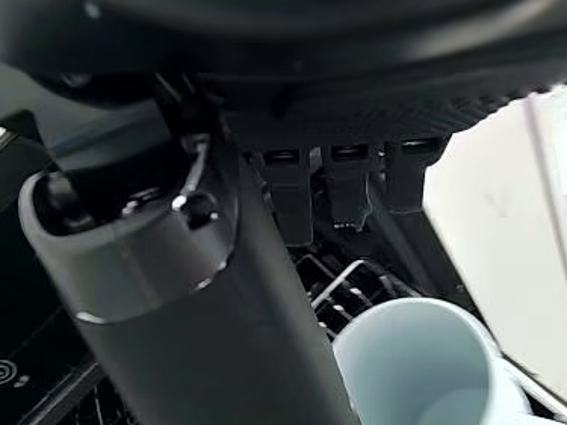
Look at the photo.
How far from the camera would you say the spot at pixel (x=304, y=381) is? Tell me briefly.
Looks like 6.5 centimetres.
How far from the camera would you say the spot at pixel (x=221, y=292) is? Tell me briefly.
Looks like 5.6 centimetres.
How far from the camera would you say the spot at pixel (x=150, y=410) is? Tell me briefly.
Looks like 6.3 centimetres.
